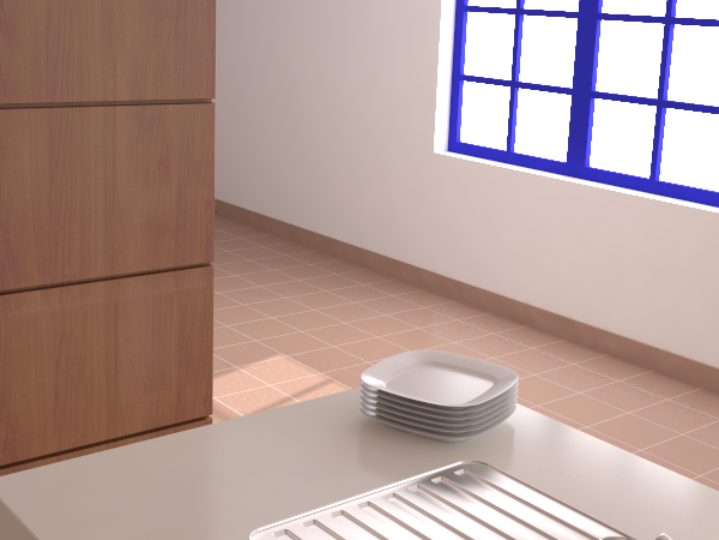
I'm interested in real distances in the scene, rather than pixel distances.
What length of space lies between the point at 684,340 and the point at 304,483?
308cm

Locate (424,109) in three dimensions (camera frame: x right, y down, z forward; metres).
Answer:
(0.33, -0.81, 5.33)

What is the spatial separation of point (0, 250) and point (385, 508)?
1.24 m

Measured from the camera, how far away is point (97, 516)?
1388 millimetres

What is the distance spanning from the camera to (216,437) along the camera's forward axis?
1.64 m

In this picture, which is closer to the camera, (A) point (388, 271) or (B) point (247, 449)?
(B) point (247, 449)

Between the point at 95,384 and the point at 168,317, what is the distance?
23 centimetres

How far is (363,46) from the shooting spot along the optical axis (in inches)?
223

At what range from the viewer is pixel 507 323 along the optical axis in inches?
195

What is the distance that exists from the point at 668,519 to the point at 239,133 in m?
5.61

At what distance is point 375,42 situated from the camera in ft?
18.3

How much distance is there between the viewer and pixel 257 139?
21.7ft

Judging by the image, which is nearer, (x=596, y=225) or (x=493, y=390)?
(x=493, y=390)

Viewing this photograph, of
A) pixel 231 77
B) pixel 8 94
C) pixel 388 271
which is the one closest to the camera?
pixel 8 94

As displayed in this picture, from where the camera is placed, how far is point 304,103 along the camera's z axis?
6.16 m

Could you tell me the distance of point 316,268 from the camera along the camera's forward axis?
5819mm

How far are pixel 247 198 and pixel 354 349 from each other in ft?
8.21

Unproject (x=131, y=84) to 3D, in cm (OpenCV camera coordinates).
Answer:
(-51, -42, 241)

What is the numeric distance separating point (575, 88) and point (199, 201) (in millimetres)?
2550

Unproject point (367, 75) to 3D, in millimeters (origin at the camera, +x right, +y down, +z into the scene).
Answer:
(42, -1044, 5662)

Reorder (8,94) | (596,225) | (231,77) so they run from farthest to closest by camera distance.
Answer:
(231,77)
(596,225)
(8,94)

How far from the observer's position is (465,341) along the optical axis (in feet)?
15.3
